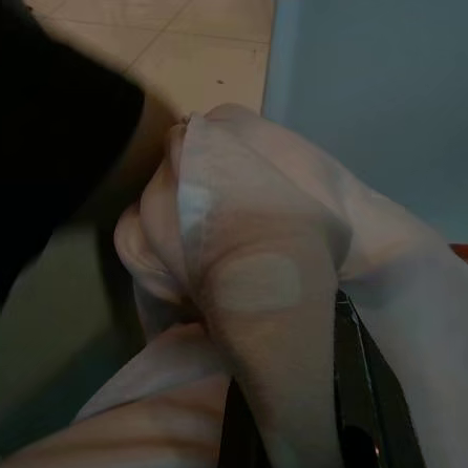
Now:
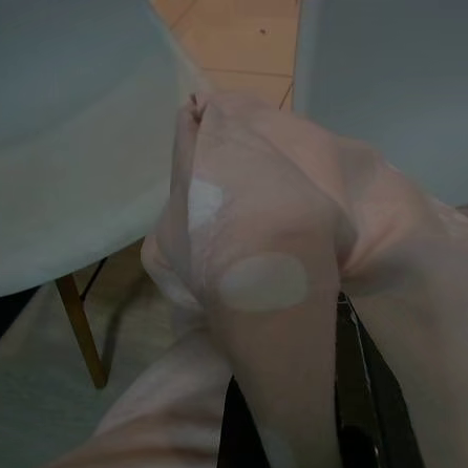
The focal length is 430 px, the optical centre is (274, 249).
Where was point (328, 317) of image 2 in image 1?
on the gripper
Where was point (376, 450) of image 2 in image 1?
on the gripper
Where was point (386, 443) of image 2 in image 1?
on the gripper
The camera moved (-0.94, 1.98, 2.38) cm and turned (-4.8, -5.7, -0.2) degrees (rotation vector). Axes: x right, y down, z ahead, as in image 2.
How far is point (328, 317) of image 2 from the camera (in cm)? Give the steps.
Same point in image 1: it moves with the camera, so can't triangulate
Depth ≈ 6.9 cm
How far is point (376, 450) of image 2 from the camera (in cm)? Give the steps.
Same point in image 1: it moves with the camera, so can't triangulate
Depth ≈ 6.0 cm
